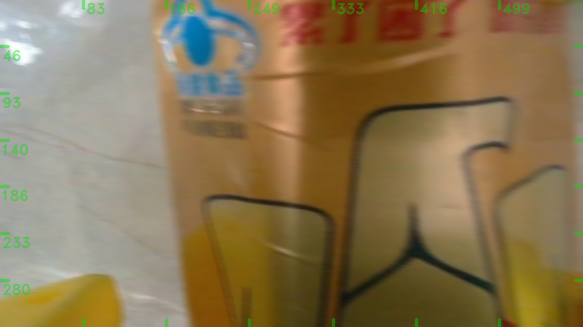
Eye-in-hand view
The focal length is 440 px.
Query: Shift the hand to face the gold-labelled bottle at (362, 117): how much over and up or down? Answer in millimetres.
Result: 3 millimeters right and 52 millimeters up to line up with the gold-labelled bottle at (362, 117).
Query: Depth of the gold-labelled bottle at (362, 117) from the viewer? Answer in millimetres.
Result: About 50 millimeters from the camera.
